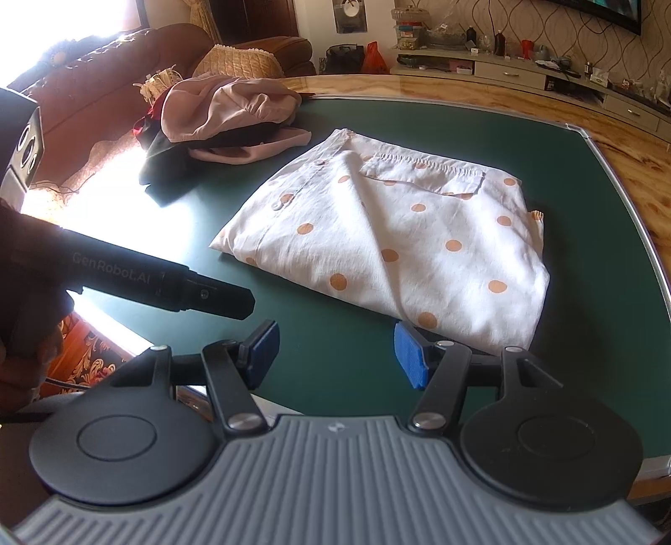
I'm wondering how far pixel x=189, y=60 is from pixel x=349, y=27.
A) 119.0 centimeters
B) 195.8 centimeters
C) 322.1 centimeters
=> A)
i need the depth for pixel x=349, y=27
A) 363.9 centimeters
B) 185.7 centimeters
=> B)
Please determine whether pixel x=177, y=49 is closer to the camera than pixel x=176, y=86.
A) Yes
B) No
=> B)
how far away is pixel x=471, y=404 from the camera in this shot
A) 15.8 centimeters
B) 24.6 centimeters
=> A)
